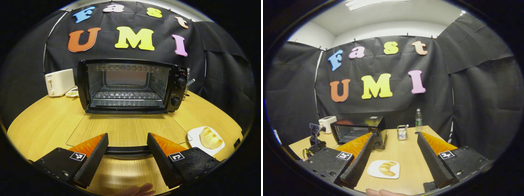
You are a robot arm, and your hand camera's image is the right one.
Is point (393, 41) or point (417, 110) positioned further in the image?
point (393, 41)

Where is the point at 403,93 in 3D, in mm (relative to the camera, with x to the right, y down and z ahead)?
(109, -59, 944)

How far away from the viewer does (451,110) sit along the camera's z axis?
0.87 meters

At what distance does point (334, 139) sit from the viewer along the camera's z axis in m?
0.53

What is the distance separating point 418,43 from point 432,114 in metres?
1.12

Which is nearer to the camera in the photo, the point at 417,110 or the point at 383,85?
the point at 417,110

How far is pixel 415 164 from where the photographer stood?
28.8 centimetres

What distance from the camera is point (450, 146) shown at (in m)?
0.08

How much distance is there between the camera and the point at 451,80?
2.832 feet

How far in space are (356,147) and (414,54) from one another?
117.0cm

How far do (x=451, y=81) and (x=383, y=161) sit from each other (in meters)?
1.11

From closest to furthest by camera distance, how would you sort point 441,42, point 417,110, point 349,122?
point 349,122 < point 417,110 < point 441,42

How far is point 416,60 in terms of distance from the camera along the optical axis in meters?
0.97

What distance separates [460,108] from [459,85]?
28.4cm

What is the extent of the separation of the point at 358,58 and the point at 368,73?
1.004 ft

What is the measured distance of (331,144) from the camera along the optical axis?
0.44 meters

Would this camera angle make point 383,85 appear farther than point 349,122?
Yes

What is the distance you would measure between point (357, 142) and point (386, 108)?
0.84 metres

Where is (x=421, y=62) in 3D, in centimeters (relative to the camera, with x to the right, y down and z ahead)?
(34.1, -50.8, 95.9)

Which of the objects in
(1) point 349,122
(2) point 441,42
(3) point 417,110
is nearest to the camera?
(1) point 349,122

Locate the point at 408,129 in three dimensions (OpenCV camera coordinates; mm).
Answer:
(138, 338, 750)

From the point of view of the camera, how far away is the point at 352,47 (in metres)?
0.99

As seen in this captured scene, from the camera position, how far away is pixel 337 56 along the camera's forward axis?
97.0 centimetres
